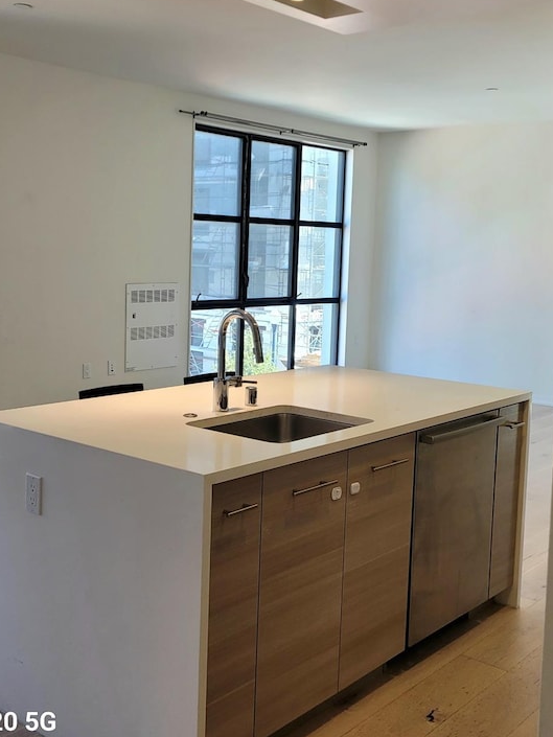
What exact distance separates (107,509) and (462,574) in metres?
1.51

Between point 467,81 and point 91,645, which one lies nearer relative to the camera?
point 91,645

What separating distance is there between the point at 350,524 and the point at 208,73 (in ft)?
14.9

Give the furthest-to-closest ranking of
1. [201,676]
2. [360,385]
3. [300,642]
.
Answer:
[360,385], [300,642], [201,676]

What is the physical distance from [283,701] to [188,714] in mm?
387

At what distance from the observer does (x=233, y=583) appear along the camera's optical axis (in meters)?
2.11

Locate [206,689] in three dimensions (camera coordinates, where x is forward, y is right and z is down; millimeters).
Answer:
(2048, -170, 780)

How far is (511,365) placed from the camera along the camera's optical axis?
8.49m

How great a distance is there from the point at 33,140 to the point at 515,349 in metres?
5.08

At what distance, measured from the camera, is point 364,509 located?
102 inches

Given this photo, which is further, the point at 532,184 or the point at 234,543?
the point at 532,184

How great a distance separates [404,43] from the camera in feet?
16.6

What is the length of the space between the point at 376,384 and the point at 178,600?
5.57 ft

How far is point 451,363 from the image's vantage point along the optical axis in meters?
8.97

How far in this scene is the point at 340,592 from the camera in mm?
2515

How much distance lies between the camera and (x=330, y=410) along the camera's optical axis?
289 centimetres

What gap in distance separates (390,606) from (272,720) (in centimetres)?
63

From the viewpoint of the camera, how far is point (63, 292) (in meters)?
6.24

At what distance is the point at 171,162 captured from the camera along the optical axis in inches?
274

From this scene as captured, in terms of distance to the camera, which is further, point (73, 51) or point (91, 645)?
point (73, 51)

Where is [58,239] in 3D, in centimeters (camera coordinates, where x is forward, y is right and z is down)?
(616, -162, -95)

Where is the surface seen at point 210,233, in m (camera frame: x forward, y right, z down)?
(7.54, -0.60, -1.22)

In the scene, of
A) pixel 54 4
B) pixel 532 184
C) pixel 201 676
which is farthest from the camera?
pixel 532 184
